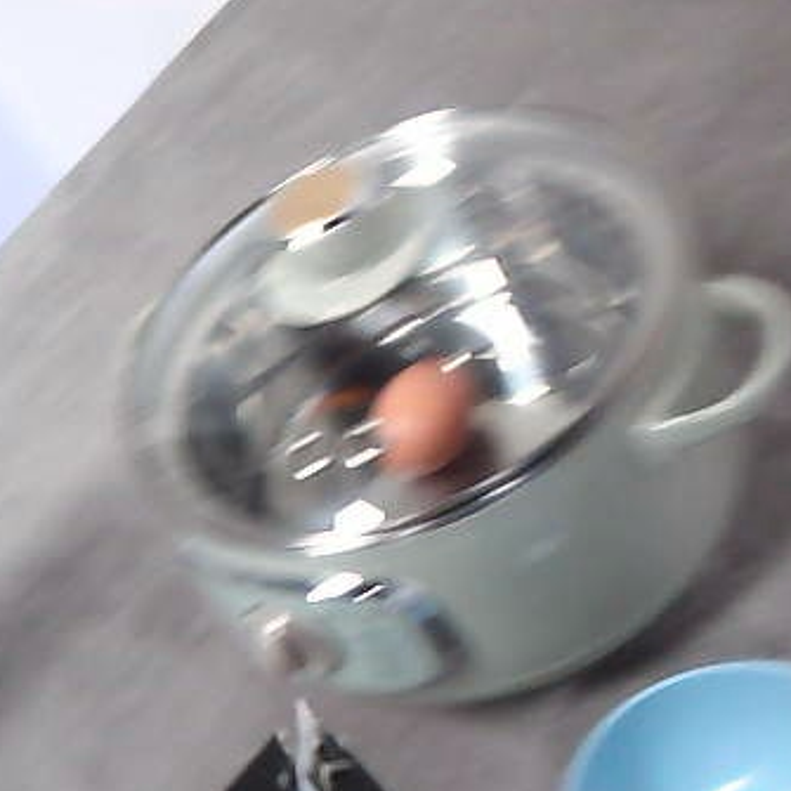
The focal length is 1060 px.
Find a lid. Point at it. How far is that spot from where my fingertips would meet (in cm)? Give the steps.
Where the fingertips would meet: pixel (303, 759), depth ≈ 13.4 cm
Lid: pixel (419, 315), depth ≈ 50.9 cm
Ahead = object depth − fingertip depth = 50.9 − 13.4 = 37.5 cm
Right of the fingertips ≈ 5.5 cm
Down from the fingertips ≈ -14.0 cm
Straight-line distance = √(ahead² + right² + down²) = √(37.5² + 5.5² + (-14.0)²) = 40.4 cm
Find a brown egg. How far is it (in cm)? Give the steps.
Pixel: (423, 404)
Opposite edges: (415, 364), (436, 470)
Size in pixels = √((436 − 415)² + (470 − 364)²) = 108 px
Physical size ≈ 4.8 cm
Depth = focal length × physical size ÷ size in pixels = 1060 × 4.8 ÷ 108 = 47.1 cm
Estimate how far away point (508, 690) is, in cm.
42.8
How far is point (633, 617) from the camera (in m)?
0.414
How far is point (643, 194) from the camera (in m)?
0.400
